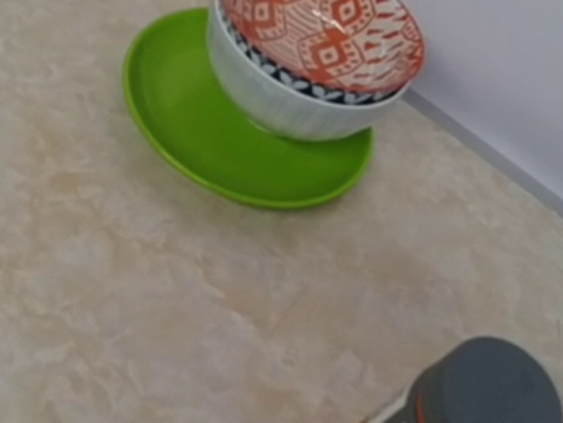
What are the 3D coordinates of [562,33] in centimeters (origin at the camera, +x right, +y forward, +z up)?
(18.2, 46.6, 11.4)

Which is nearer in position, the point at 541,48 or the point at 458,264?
the point at 458,264

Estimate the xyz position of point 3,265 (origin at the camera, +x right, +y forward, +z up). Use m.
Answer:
(-0.127, 0.330, -0.025)

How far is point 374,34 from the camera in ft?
1.434

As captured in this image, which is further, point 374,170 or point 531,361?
point 374,170

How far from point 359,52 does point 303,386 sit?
0.661 ft

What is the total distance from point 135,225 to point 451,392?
0.186m

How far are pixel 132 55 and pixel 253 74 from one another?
84mm

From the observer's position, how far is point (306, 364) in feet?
1.183

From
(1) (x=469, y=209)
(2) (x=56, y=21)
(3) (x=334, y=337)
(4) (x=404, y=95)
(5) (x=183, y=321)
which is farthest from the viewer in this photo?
(4) (x=404, y=95)

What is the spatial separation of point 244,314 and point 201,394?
49 millimetres

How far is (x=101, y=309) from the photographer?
337 millimetres

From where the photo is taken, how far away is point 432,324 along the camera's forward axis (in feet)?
1.324

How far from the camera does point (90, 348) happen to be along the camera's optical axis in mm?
324

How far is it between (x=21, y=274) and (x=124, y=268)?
0.049 m

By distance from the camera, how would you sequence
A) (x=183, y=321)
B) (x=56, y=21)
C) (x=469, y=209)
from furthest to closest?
(x=469, y=209)
(x=56, y=21)
(x=183, y=321)

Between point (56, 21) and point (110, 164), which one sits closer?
point (110, 164)

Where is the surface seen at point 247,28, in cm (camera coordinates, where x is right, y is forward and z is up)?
(-1.9, 42.7, 10.5)

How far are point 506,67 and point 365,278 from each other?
0.645ft

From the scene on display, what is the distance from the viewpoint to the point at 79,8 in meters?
0.444

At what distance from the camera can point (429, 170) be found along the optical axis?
0.474m

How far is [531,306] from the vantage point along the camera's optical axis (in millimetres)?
439

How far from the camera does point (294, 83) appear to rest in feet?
1.196
